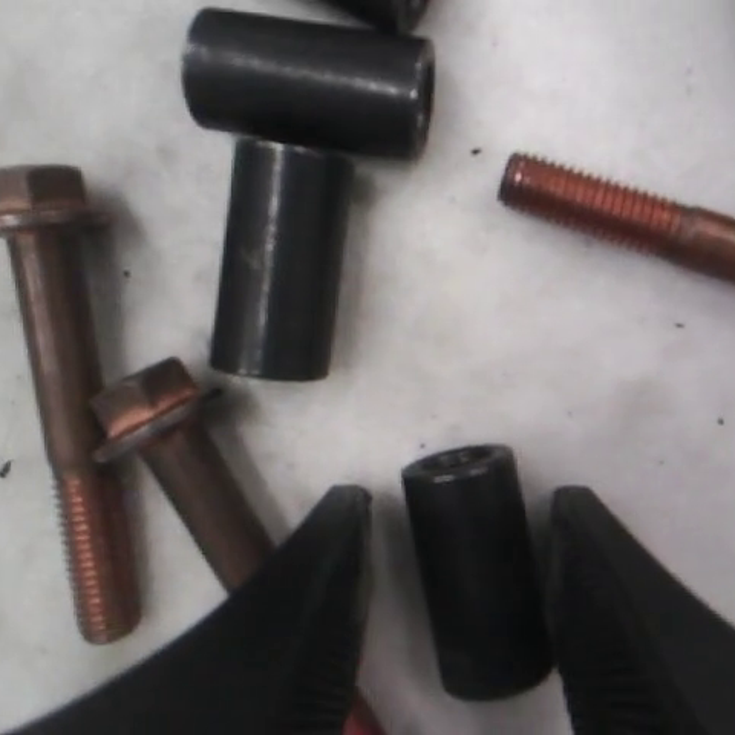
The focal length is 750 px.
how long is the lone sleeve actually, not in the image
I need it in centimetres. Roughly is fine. 4
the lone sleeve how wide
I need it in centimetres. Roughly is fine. 2
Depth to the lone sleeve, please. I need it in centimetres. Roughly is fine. 11
